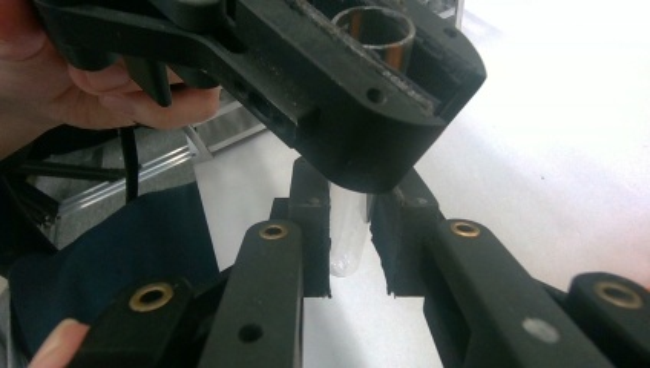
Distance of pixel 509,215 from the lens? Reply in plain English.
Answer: It's 20.0 centimeters away.
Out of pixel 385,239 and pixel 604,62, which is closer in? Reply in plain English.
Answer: Pretty sure it's pixel 385,239.
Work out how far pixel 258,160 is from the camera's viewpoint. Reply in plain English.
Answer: It's 26.9 centimeters away.
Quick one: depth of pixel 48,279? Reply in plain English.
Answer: Roughly 27.6 centimeters from the viewpoint.
